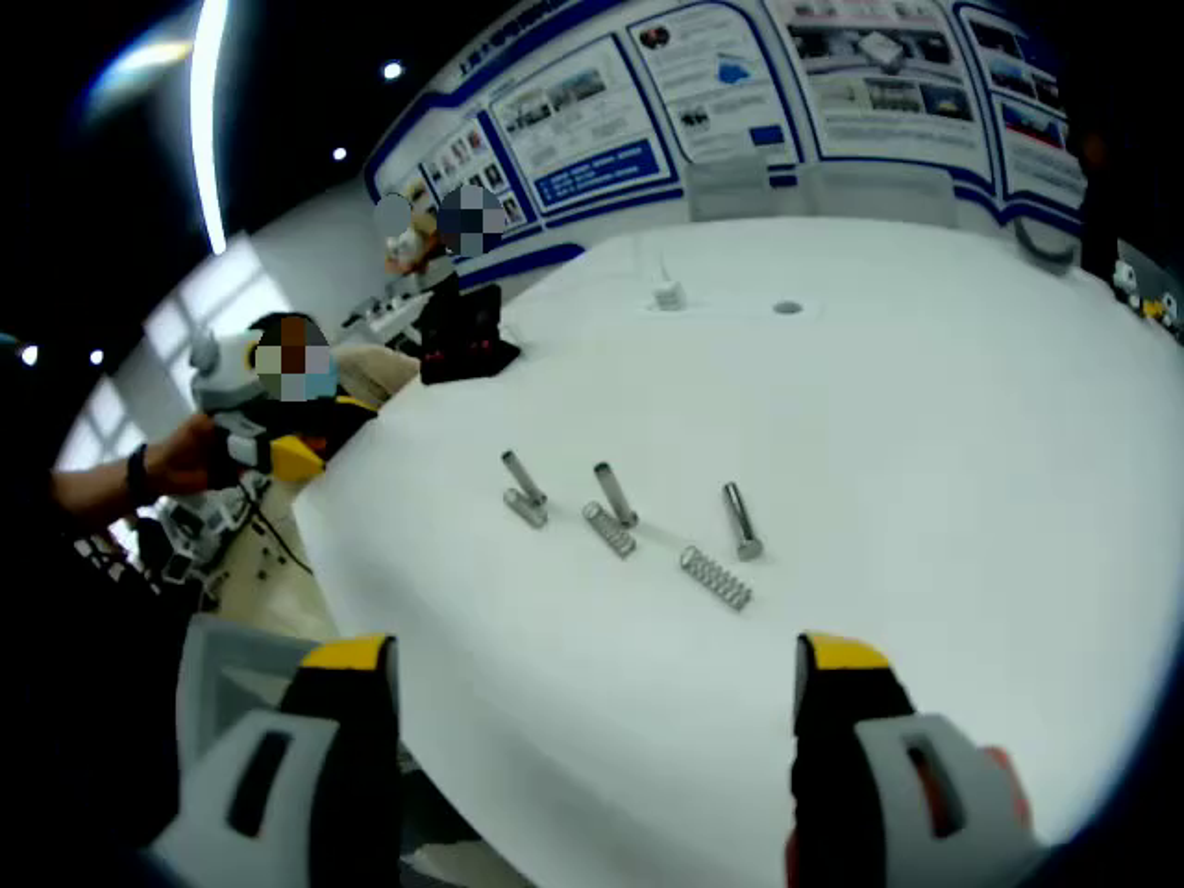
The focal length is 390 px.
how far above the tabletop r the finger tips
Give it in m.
around 0.098 m
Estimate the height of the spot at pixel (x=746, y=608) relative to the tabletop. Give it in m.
around 0.000 m
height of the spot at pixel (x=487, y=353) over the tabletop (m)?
around 0.032 m
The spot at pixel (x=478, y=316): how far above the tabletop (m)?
around 0.086 m
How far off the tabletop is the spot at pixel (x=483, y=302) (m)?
around 0.102 m
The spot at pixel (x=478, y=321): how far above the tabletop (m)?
around 0.080 m
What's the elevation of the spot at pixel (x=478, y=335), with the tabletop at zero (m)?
around 0.059 m
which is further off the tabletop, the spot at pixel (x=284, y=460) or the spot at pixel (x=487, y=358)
the spot at pixel (x=284, y=460)
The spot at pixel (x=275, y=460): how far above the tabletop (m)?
around 0.169 m
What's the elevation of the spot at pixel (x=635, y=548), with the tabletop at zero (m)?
around 0.000 m
